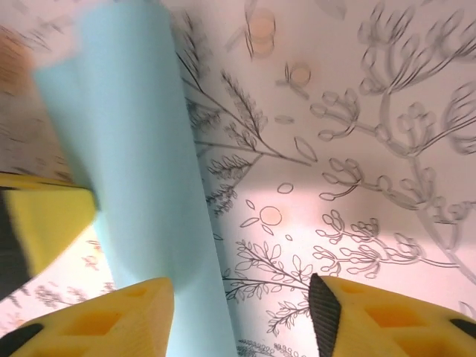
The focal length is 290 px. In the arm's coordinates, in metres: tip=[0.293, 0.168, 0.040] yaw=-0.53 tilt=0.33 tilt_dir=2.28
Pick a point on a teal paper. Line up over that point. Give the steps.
Teal paper: at (137, 133)
Spot straight below the gripper: (266, 238)
Offset right in the picture ≈ -0.047 m
Offset up in the picture ≈ 0.046 m
Picture right, in the arm's axes = (cos(yaw), sin(yaw)) = (cos(-0.53), sin(-0.53)) = (0.863, -0.506)
Picture up, in the arm's axes = (-sin(yaw), cos(yaw)) = (0.506, 0.863)
Move = offset right × picture right + offset up × picture up = -0.047 × (0.863, -0.506) + 0.046 × (0.506, 0.863) = (-0.017, 0.063) m
Goal = tip + move = (0.293, 0.168) + (-0.017, 0.063) = (0.276, 0.231) m
Distance to move = √((-0.017)² + 0.063²) = 0.065 m
Lined up already (within 0.02 m)? 0.065 ≥ 0.02, so no
